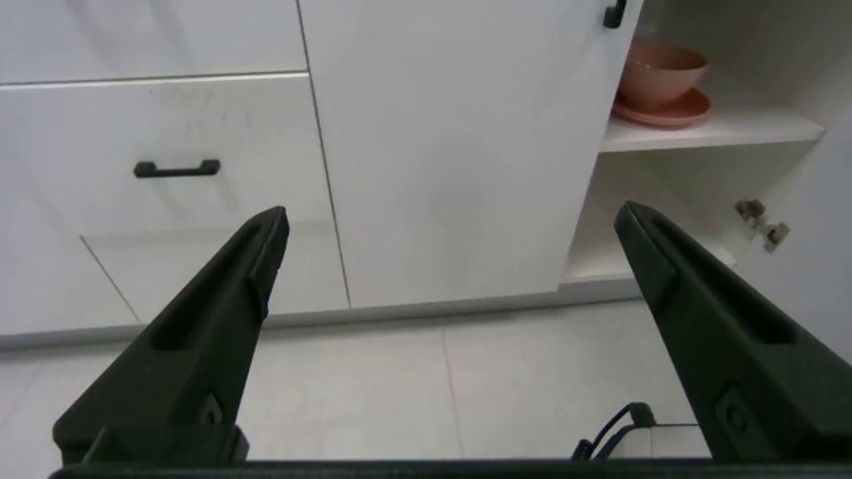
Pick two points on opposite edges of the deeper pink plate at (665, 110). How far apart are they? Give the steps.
Real span ≈ 14.6 cm
Opposite edges: (619, 116), (710, 105)
Span in the image = √((710 - 619)² + (116 - 105)²) = 92 px
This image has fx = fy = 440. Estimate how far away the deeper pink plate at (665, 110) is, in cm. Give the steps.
Distance from the camera = focal length × real span / span in the image = 440 × 14.6 / 92 = 69.8 cm
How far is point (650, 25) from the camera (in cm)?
101.3
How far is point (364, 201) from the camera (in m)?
0.636
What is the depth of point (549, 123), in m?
0.590
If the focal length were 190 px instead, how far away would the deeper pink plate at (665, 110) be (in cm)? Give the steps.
Distance from the camera = focal length × real span / span in the image = 190 × 14.6 / 92 = 30.2 cm
